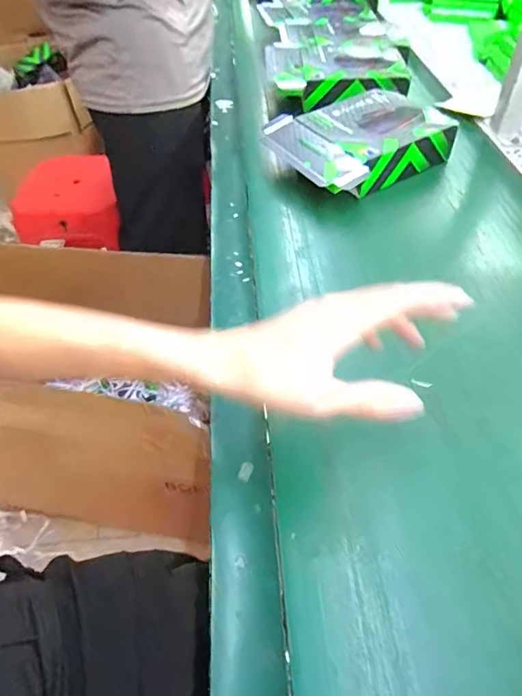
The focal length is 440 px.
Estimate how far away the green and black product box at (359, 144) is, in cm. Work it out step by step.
Edges: (288, 165), (454, 120)
Physical span ≈ 25.5 cm
Apparent span = √((454 − 288)² + (165 − 120)²) = 172 px
Distance from the camera = focal length × physical span / apparent span = 440 × 25.5 / 172 = 65.2 cm
